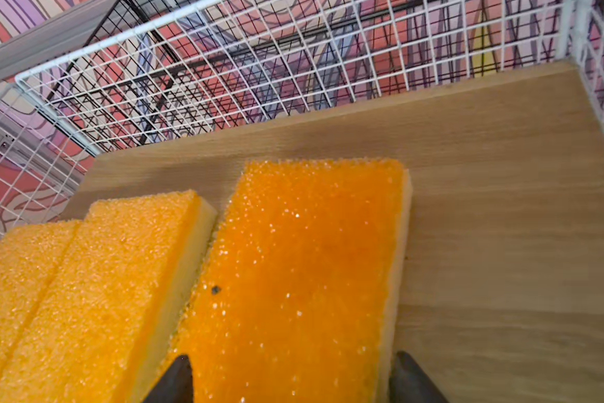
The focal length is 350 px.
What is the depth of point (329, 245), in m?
0.109
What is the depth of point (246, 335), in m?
0.103
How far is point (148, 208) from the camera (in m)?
0.168
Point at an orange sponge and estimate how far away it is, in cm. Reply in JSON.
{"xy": [283, 335], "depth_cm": 9.8}
